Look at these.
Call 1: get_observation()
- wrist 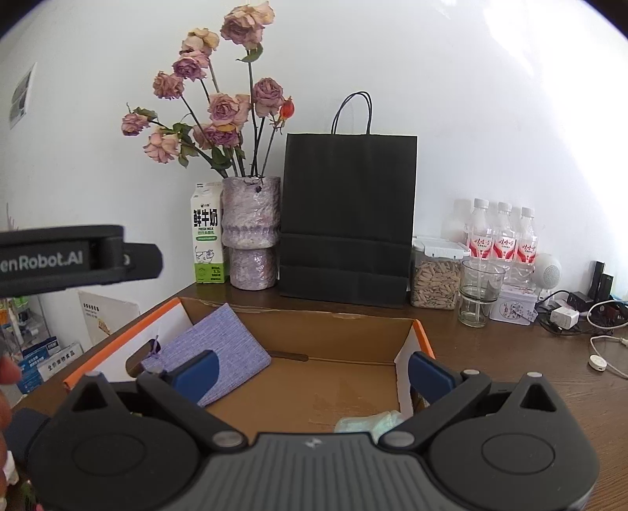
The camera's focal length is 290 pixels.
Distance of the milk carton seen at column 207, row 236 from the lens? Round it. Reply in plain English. Approximately 63 cm.
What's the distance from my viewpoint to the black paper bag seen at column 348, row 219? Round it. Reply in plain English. Depth: 54 cm.
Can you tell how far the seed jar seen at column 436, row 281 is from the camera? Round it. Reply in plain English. About 53 cm from the camera.
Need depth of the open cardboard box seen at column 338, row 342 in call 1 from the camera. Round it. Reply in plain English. About 37 cm from the camera.
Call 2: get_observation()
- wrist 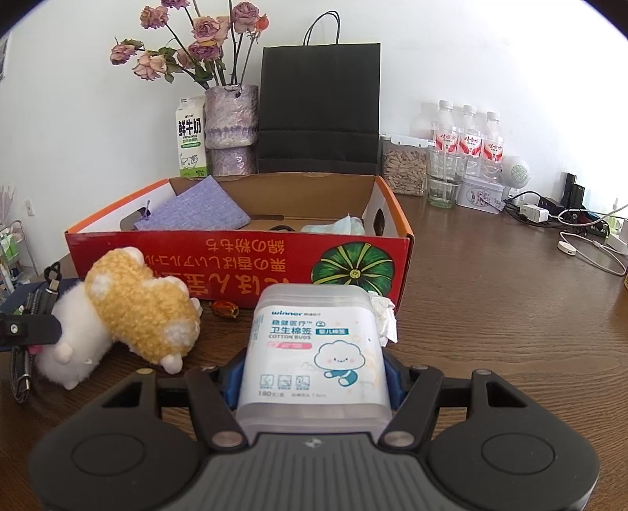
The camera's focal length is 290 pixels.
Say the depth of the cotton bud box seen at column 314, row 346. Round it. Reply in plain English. That's 11 cm.
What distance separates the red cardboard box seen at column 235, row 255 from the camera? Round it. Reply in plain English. Its depth is about 21 cm.
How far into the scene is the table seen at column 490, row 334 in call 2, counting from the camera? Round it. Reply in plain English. It's roughly 21 cm from the lens.
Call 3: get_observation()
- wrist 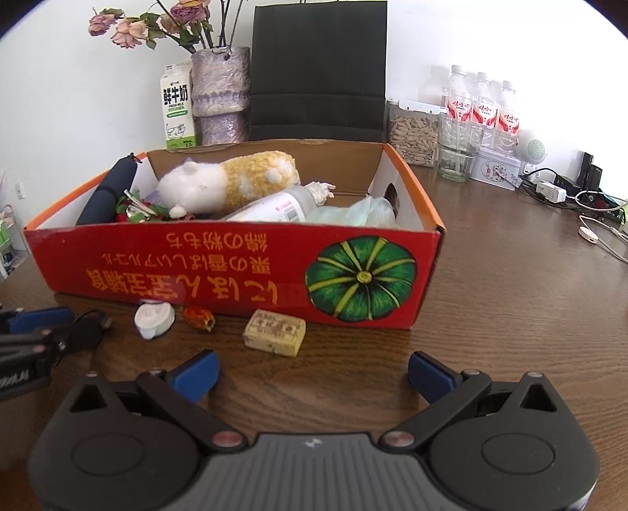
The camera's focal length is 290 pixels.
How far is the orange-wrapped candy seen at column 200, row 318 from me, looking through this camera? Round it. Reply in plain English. Depth: 17 cm.
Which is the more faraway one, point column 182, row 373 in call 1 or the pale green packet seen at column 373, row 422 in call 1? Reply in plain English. Farther: the pale green packet seen at column 373, row 422 in call 1
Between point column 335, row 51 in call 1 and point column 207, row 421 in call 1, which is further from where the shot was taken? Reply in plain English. Point column 335, row 51 in call 1.
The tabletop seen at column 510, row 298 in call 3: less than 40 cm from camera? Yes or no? Yes.
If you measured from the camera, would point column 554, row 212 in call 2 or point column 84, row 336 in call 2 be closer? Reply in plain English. Closer: point column 84, row 336 in call 2
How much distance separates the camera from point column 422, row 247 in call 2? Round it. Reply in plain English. Around 36 cm.
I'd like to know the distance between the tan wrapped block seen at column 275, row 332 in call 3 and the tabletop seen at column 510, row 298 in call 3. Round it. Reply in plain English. About 19 cm, straight-line.
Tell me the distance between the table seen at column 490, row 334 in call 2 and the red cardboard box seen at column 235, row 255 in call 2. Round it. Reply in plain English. Approximately 22 cm.
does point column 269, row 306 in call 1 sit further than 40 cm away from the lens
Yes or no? Yes.
